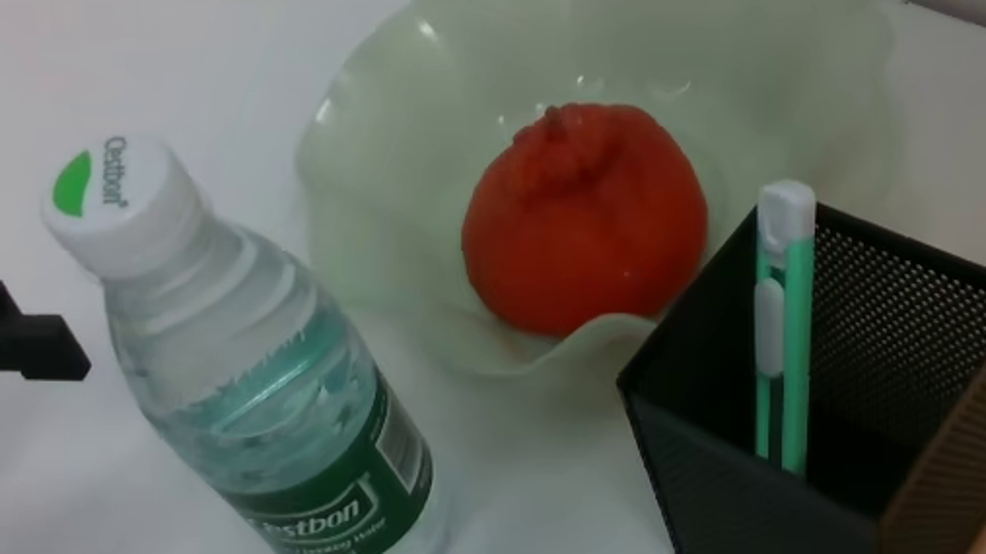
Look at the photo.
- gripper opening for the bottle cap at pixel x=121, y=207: 3 cm.
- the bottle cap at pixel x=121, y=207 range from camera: 26 cm.
